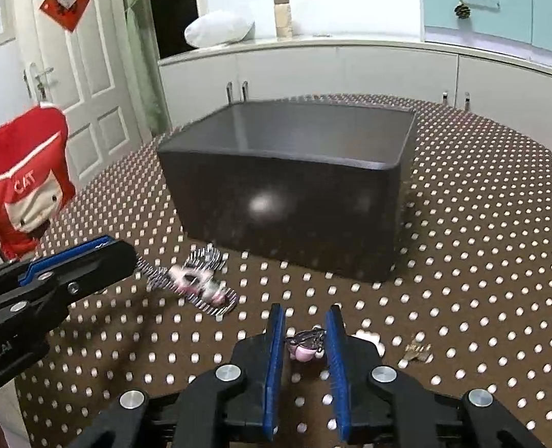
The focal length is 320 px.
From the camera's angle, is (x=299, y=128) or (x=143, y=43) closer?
(x=299, y=128)

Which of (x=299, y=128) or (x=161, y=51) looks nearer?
(x=299, y=128)

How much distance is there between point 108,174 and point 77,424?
0.975ft

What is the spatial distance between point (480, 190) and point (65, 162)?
106.4 centimetres

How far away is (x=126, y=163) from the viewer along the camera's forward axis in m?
0.358

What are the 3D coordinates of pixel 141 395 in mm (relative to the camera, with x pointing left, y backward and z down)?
(35, -67, 43)

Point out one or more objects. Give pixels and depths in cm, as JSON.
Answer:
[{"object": "small gold-coloured trinket", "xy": [416, 353], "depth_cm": 12.2}, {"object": "dark metal clasp", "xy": [304, 346], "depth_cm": 12.3}, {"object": "open dark grey rectangular box", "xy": [294, 209], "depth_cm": 15.2}]

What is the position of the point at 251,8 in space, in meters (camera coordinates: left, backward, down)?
(0.142, -1.294, -1.062)

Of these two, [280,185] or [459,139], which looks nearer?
[280,185]

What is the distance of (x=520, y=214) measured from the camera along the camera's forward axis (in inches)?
7.21

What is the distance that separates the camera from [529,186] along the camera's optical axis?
209 mm

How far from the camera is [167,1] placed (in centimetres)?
182.5

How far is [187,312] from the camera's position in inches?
6.31

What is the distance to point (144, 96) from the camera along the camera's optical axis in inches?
84.05

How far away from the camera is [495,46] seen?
2.276 ft

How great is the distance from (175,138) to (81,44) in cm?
201.6

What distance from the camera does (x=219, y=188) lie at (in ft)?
0.551
